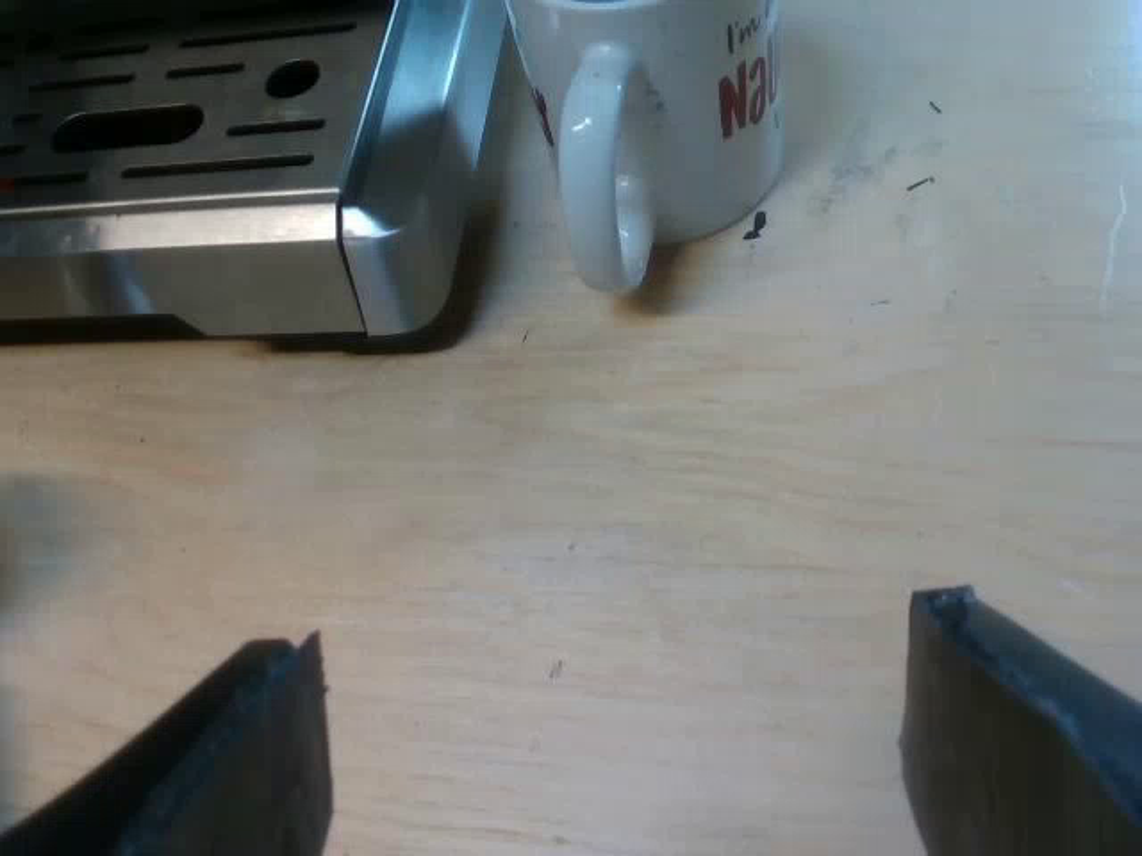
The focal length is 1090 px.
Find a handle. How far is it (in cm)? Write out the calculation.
Pixel: (609, 214)
Edge pixels: (589, 48), (615, 293)
Apparent size = √((615 - 589)² + (293 - 48)²) = 246 px
True size ≈ 7.0 cm
Depth = focal length · true size / apparent size = 1090 · 7.0 / 246 = 31.0 cm
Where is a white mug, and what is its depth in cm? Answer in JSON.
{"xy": [655, 93], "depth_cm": 31.5}
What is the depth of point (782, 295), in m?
0.35
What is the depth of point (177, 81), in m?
0.38
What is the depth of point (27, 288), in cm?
36.2
